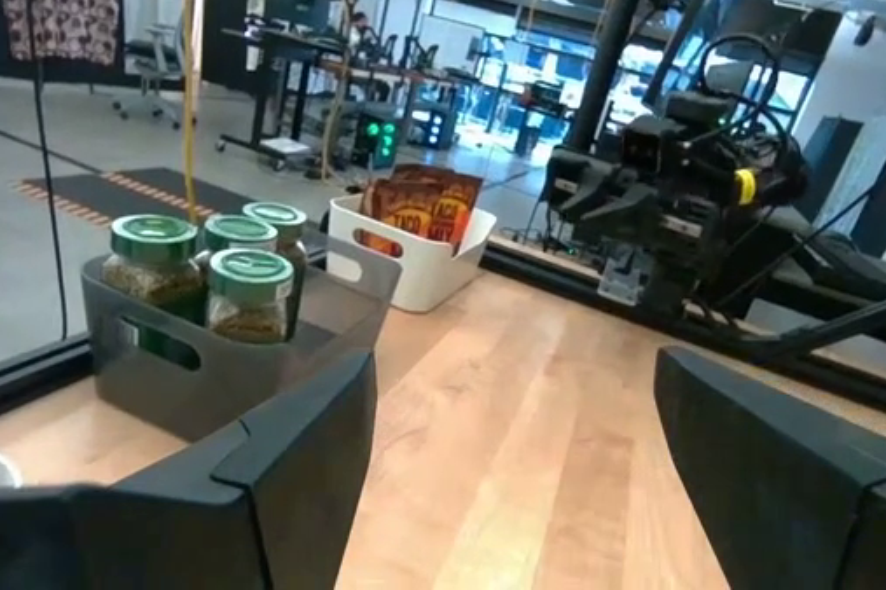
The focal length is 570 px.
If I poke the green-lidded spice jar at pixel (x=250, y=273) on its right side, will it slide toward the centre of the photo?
no
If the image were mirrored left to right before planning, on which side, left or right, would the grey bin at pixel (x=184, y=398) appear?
right
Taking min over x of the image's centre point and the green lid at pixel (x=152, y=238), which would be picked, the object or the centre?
the object
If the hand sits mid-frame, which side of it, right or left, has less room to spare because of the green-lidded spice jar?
left
